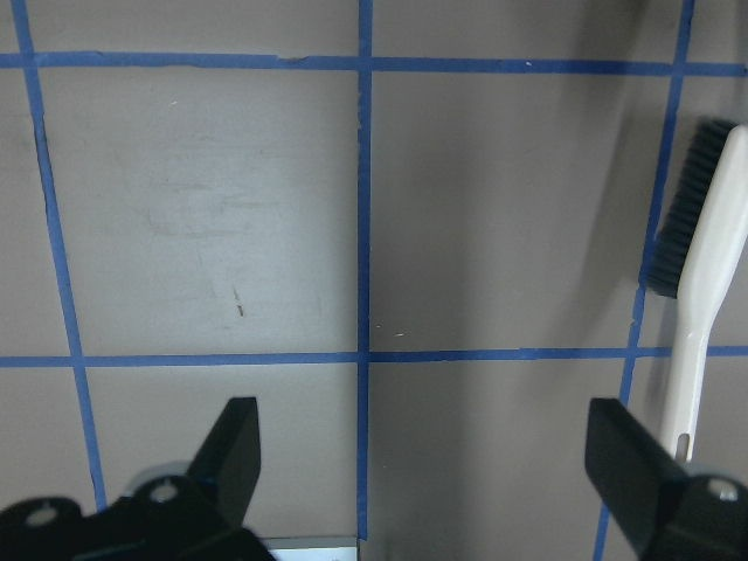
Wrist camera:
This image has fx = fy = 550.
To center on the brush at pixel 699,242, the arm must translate right.
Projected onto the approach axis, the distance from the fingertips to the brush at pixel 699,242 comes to 9.9 in.
